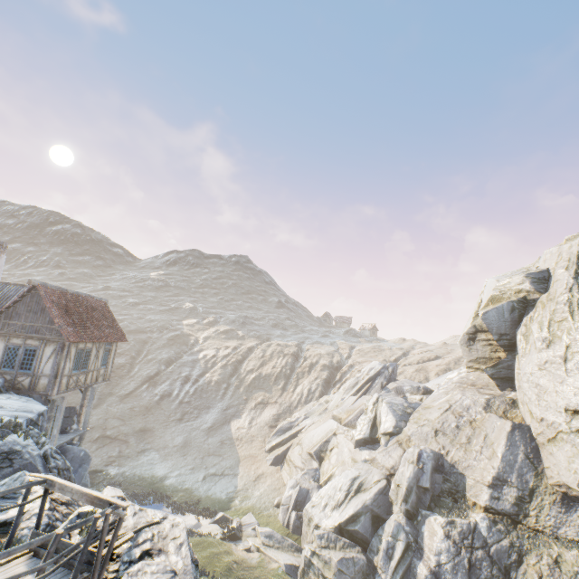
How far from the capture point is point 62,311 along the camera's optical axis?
17.1 metres

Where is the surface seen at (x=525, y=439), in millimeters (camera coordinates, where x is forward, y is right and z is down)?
(16438, 13381, 8501)

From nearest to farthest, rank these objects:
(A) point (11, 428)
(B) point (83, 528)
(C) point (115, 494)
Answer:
1. (B) point (83, 528)
2. (C) point (115, 494)
3. (A) point (11, 428)

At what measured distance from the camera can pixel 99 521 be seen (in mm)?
5328

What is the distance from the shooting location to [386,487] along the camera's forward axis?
19.4 metres

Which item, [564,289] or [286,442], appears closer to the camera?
[564,289]

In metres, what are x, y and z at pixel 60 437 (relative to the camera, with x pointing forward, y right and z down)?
(17.95, -14.22, 9.17)

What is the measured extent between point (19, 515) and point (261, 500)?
981 inches

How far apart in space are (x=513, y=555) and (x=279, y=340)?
5316 cm

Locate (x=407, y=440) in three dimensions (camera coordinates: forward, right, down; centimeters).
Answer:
(2192, 894, 1141)

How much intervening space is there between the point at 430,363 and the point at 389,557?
3471 cm

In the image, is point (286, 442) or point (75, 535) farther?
point (286, 442)

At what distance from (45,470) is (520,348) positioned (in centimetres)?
2462

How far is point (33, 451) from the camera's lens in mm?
9148

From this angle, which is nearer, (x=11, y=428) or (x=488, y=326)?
(x=11, y=428)

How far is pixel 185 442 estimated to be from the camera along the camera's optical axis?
32625 mm

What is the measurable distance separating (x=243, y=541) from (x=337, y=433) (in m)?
11.8

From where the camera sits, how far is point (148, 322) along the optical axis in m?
62.7

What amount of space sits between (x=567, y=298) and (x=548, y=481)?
31.8ft

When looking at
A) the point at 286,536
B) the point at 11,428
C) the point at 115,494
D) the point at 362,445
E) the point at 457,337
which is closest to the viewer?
the point at 115,494

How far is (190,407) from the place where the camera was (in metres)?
38.7

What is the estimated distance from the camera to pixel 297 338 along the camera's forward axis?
69.9 meters

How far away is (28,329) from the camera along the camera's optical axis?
16000 mm
